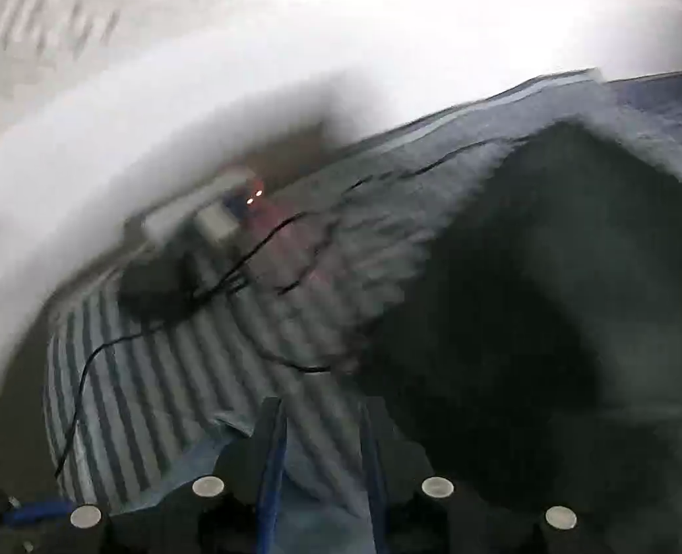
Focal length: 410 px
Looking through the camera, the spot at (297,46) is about 38 centimeters away.
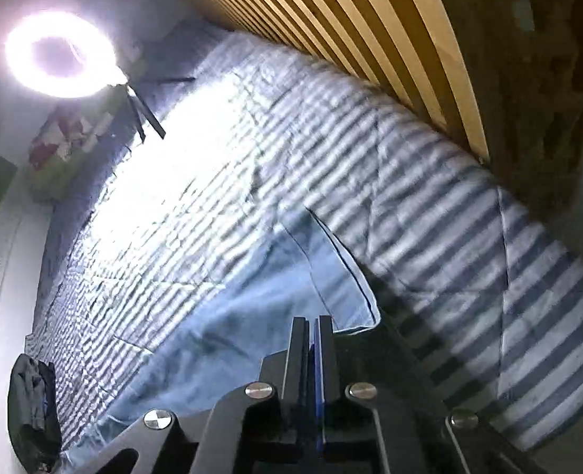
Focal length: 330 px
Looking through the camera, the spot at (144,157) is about 72 centimeters away.
